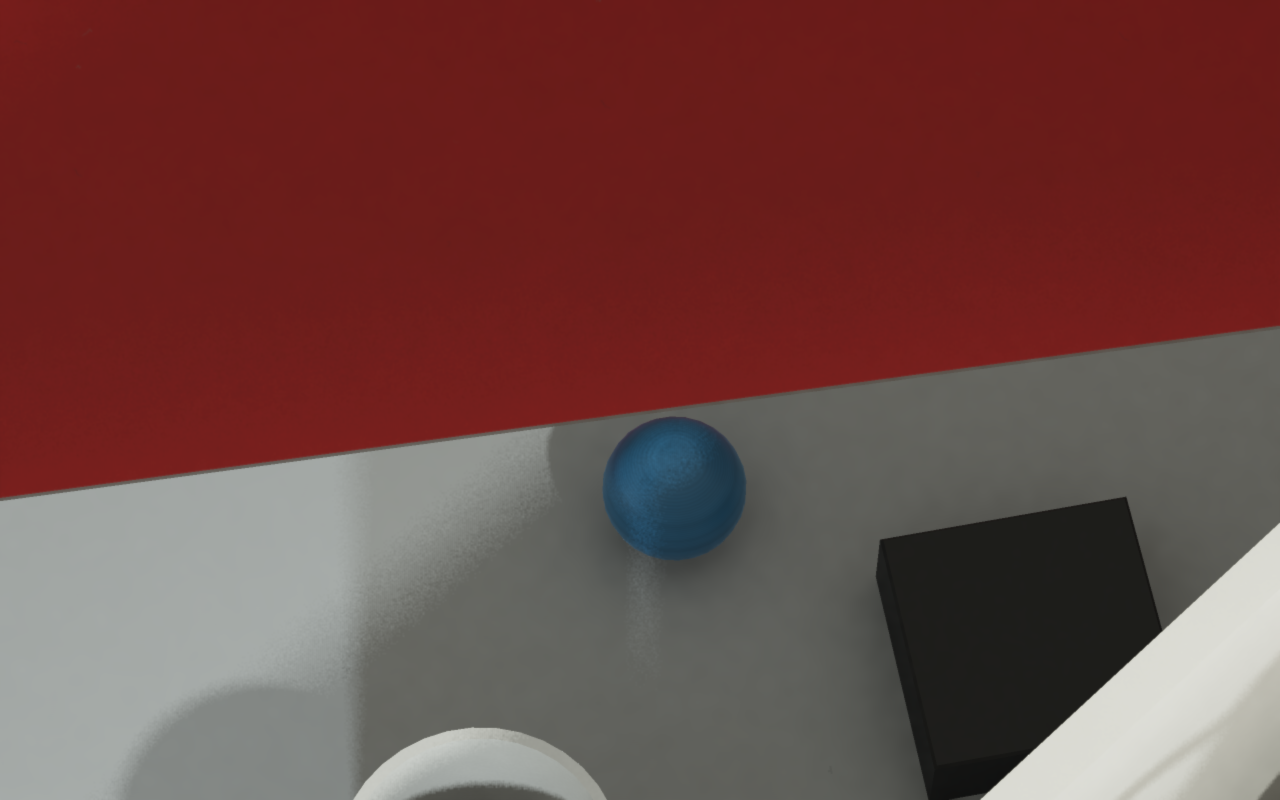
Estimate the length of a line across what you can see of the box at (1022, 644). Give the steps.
Actual size ~ 7.2 cm
Endpoints: (899, 674), (1157, 613)
Size in pixels = sqrt((1157 - 899)**2 + (674 - 613)**2) = 265 px
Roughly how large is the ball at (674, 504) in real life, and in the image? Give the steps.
Actual size ~ 3.9 cm
Endpoints: (674, 417), (674, 559)
Size in pixels = 559 - 417 = 142 px
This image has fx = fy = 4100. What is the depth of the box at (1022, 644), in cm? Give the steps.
Depth = focal length * actual size / size in pixels = 4100 * 7.2 / 265 = 111.4 cm
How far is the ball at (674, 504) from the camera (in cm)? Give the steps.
Depth = focal length * actual size / size in pixels = 4100 * 3.9 / 142 = 112.6 cm
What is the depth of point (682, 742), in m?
1.12
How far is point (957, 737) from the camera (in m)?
1.09
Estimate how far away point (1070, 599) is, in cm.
111.1
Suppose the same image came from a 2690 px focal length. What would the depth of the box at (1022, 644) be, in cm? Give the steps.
Depth = focal length * actual size / size in pixels = 2690 * 7.2 / 265 = 73.1 cm
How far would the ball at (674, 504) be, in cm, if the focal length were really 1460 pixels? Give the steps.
Depth = focal length * actual size / size in pixels = 1460 * 3.9 / 142 = 40.1 cm
